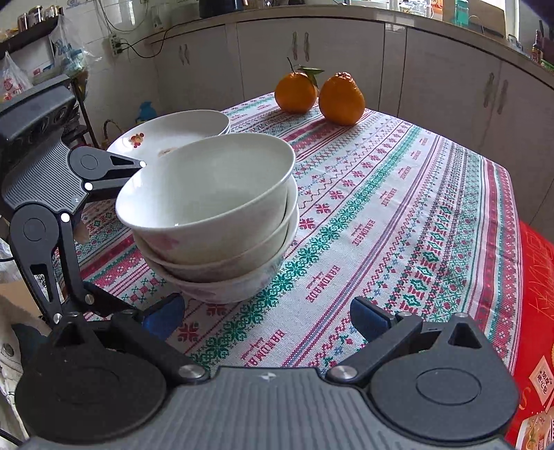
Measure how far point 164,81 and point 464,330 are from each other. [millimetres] Straight line: 2077 millimetres.
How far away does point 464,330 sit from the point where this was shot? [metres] Depth: 0.068 metres.
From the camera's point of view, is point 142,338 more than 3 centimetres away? Yep
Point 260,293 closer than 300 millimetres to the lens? Yep
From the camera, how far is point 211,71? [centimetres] Roughly 127.6 centimetres.
